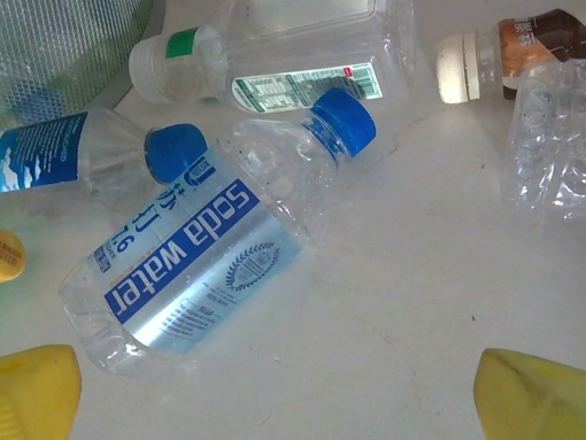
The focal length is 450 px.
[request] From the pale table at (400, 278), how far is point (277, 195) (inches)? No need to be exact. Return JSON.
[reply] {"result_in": 3}
